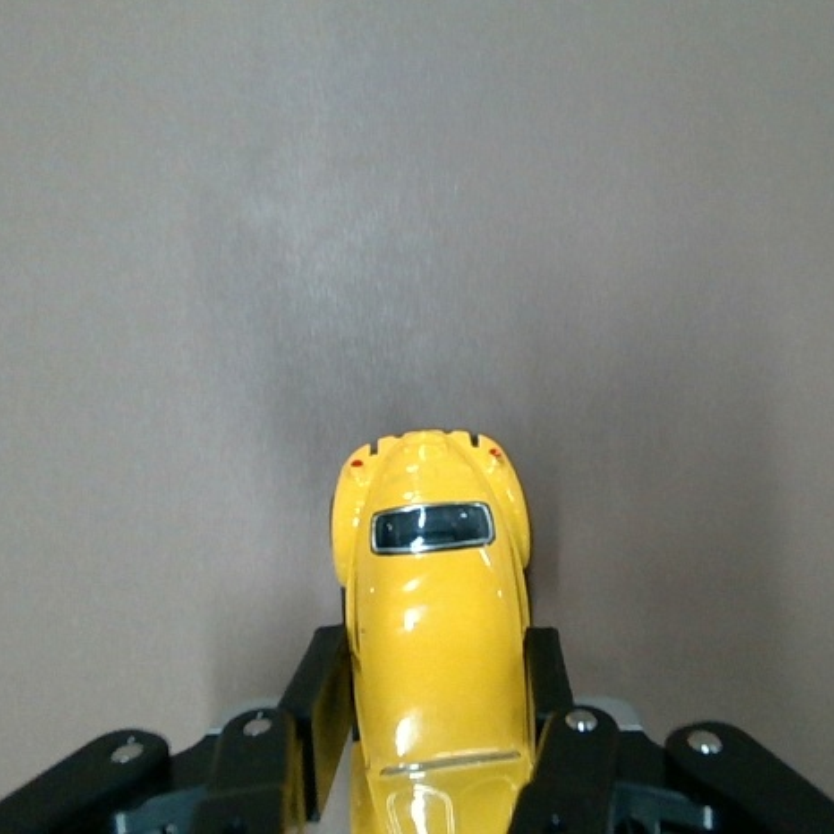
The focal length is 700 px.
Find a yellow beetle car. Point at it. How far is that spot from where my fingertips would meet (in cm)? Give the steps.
Where the fingertips would meet: pixel (438, 659), depth ≈ 16.4 cm
Yellow beetle car: pixel (430, 510), depth ≈ 15.0 cm
Ahead = object depth − fingertip depth = 15.0 − 16.4 = -1.4 cm
Right of the fingertips ≈ -0.1 cm
Down from the fingertips ≈ -3.7 cm
Straight-line distance = √(ahead² + right² + down²) = √((-1.4)² + (-0.1)² + (-3.7)²) = 4.0 cm
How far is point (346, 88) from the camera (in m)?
0.178
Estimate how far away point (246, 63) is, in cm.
17.7
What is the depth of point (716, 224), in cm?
18.1
